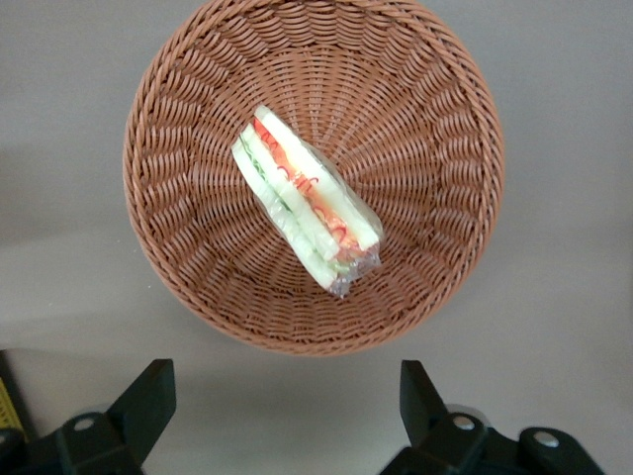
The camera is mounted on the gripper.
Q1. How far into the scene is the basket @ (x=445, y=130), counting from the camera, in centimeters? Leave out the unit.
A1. 31.1

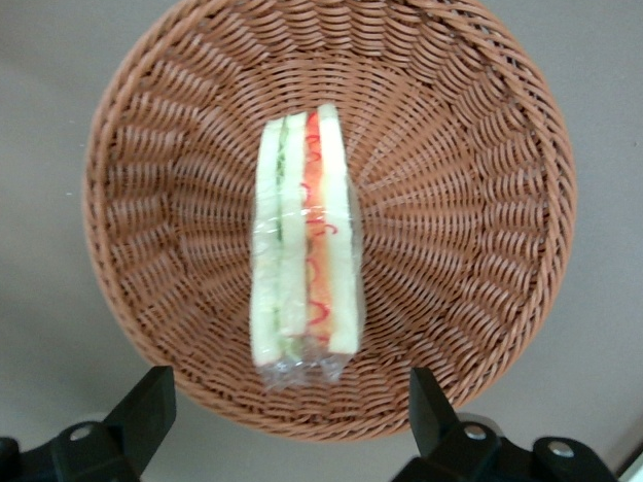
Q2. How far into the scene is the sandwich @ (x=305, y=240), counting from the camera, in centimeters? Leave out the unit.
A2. 19.4

